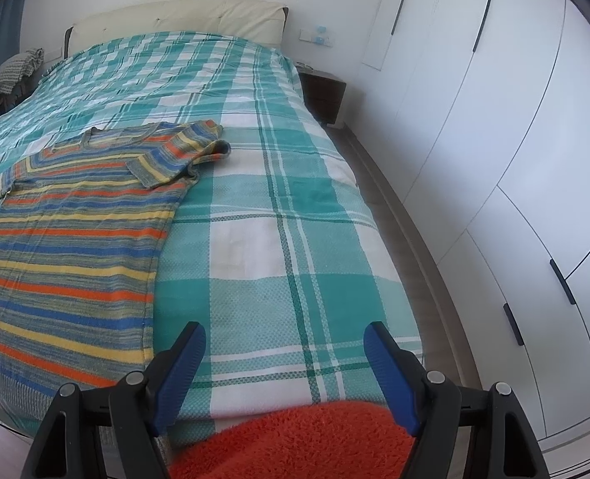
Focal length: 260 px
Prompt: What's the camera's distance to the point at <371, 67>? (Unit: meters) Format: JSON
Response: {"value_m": 1.494}

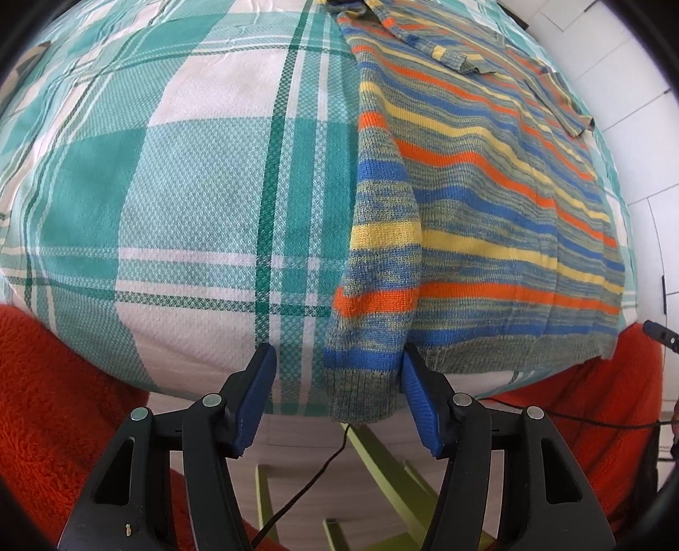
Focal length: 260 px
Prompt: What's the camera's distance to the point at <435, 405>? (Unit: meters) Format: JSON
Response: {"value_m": 0.074}

